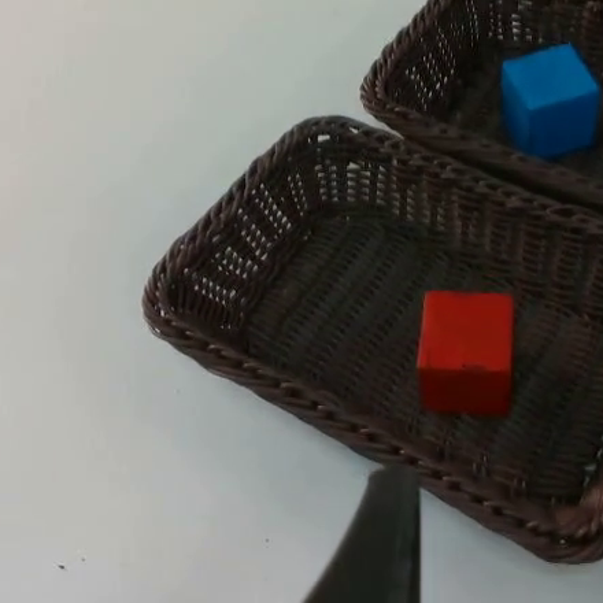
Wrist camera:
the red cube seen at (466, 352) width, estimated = 49mm.
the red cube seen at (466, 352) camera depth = 434mm.
